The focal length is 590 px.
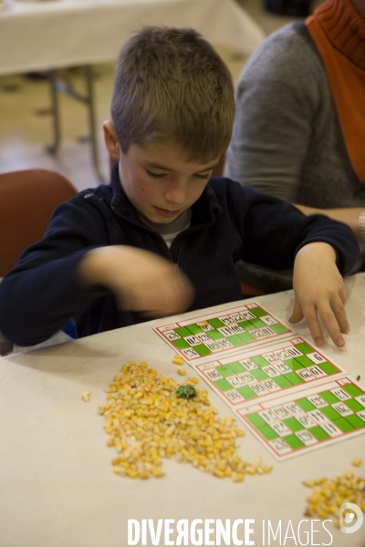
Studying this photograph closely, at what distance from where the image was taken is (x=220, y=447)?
0.74 meters

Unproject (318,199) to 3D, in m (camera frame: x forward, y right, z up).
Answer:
(1.51, 0.35, 0.19)

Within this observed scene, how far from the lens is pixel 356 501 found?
2.23 feet

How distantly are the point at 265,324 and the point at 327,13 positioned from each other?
85 cm

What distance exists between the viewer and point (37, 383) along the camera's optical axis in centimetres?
84

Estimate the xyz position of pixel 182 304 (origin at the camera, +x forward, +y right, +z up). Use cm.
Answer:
(90, 0, -5)

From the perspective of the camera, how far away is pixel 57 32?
264 cm

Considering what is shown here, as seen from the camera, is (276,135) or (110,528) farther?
(276,135)

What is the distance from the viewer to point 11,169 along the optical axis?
3.44 m

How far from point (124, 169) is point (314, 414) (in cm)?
55

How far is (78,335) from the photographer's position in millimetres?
1222

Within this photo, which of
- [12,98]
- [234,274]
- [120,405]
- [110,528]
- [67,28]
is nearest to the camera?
[110,528]

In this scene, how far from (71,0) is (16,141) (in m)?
1.28

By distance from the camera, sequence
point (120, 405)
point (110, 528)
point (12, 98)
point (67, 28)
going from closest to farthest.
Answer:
point (110, 528)
point (120, 405)
point (67, 28)
point (12, 98)

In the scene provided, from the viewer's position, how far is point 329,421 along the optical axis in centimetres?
79

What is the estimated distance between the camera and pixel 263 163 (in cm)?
145

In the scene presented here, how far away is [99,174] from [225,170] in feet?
6.37

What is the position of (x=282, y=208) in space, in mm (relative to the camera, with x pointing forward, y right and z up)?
(1270, 215, 141)

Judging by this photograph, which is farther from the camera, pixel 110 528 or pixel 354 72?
pixel 354 72

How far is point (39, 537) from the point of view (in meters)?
0.62

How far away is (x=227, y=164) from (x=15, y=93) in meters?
3.49

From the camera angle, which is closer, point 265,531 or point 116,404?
point 265,531

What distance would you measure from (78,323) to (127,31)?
2004 millimetres
